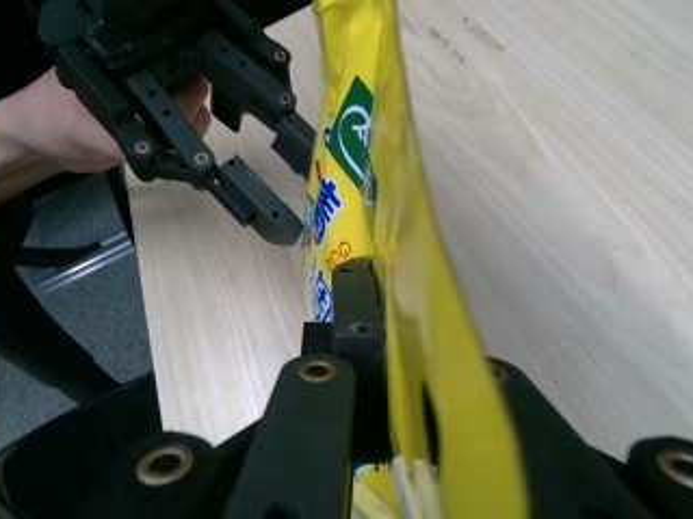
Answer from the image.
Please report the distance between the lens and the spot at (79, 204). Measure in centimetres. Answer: Roughly 135.5 centimetres.
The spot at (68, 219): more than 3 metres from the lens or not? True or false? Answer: false
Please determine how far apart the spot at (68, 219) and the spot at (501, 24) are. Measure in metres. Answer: Around 1.362 metres, point to point.
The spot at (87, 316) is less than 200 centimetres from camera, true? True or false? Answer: true
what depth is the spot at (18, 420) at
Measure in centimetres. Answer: Depth: 106.2 centimetres.
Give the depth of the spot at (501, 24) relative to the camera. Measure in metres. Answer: Its depth is about 0.337 metres.
